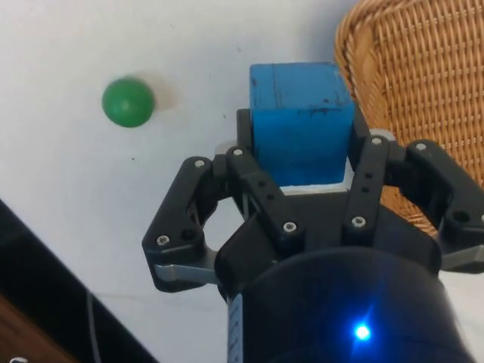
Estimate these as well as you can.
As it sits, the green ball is 4 cm tall.
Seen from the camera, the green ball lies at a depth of 39 cm.
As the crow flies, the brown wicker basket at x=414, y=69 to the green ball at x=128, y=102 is 24 cm.
